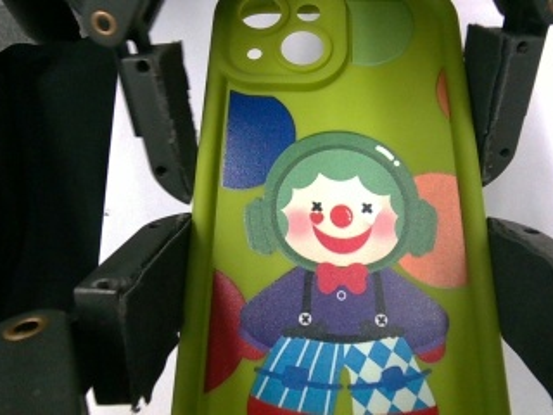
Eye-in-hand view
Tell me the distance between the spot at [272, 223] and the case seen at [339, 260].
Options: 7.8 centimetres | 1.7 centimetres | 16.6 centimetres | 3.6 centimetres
1.7 centimetres
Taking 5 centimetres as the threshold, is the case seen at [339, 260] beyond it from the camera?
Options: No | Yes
Yes
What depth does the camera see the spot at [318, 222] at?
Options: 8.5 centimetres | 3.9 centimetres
8.5 centimetres
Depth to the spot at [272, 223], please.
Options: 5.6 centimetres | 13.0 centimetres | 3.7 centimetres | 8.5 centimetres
8.5 centimetres
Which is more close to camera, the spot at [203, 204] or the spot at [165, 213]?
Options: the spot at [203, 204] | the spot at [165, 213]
the spot at [203, 204]
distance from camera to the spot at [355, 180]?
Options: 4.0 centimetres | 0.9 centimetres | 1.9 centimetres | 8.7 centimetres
8.7 centimetres
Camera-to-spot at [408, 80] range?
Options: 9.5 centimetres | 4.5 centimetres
9.5 centimetres
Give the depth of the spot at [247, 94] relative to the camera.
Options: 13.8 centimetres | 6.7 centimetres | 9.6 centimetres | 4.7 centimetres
9.6 centimetres
